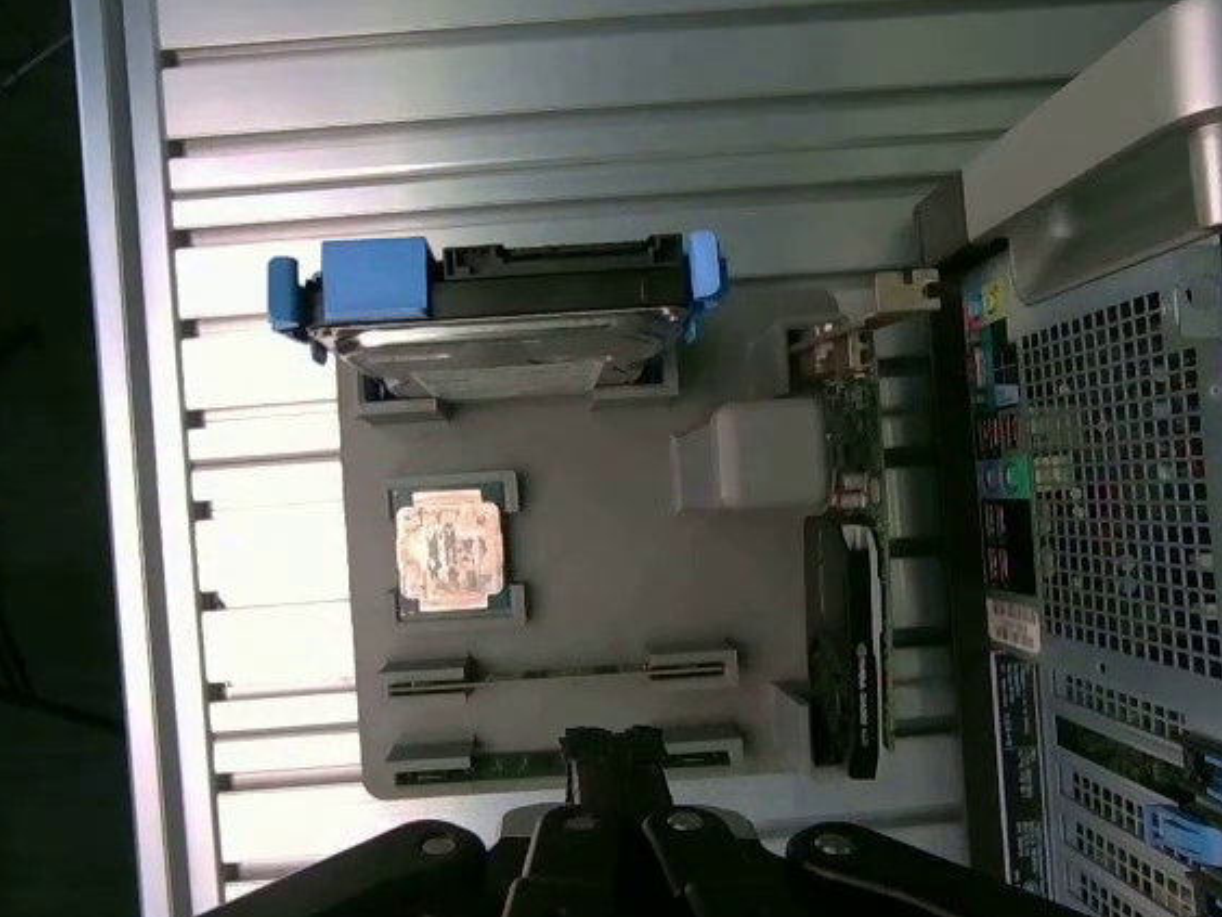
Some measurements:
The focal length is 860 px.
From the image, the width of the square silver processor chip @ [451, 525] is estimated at four centimetres.
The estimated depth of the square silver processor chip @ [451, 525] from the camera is thirty-five centimetres.
